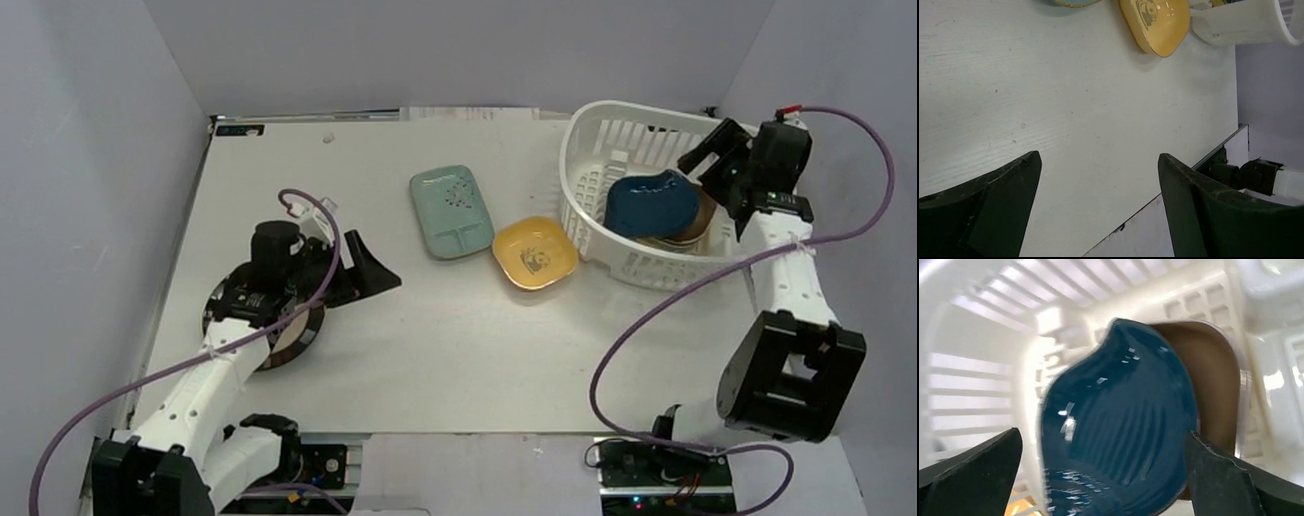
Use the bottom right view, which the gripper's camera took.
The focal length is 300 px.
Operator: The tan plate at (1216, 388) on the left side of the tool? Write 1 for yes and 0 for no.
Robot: 0
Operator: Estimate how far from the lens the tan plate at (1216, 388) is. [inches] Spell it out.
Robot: eight inches
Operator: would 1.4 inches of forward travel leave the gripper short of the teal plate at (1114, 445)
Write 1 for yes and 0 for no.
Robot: 1
